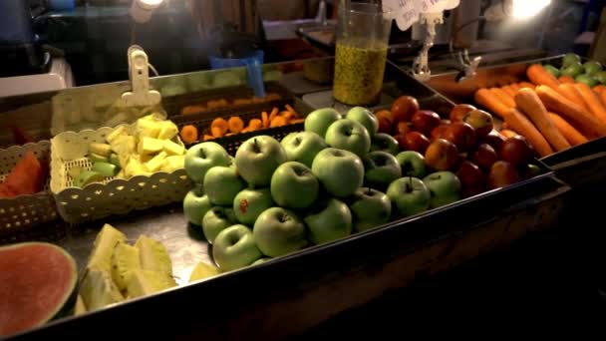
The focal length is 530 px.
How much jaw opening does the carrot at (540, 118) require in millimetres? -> 34
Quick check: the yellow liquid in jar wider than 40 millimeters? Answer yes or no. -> yes
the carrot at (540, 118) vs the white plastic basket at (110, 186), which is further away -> carrot
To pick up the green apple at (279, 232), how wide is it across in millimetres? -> 74
